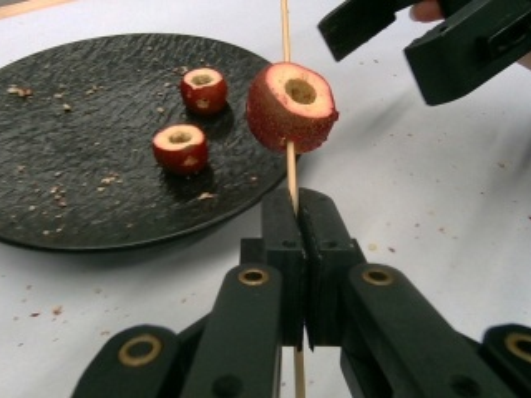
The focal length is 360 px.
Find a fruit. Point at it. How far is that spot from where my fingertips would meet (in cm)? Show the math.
Where the fingertips would meet: at (288, 223), depth: about 11.4 cm
Fruit: at (292, 113), depth: about 9.5 cm
Forward = object depth - fingertip depth = 9.5 - 11.4 = -1.9 cm
Right of the fingertips: about 0.0 cm
Down from the fingertips: about -3.0 cm
Straight-line distance = sqrt(forward^2 + right^2 + down^2) = sqrt((-1.9)^2 + 0.0^2 + (-3.0)^2) = 3.6 cm
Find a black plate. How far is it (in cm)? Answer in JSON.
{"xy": [43, 171], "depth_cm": 18.9}
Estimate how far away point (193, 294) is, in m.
0.159
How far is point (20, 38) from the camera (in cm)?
31.6
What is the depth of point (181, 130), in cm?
19.6
